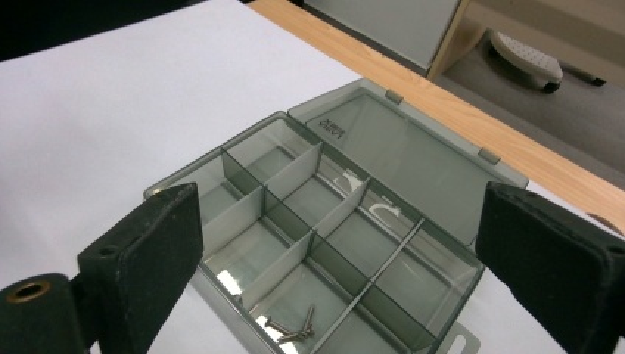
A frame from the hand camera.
[INFO] viewer distance to the spot at <37, 270>: 21 centimeters.
[INFO] nearer item, the box at pixel <325, 244> vs the spot at <285, 59>: The box at pixel <325, 244>.
[INFO] depth of the spot at <149, 87>: 33 centimeters.
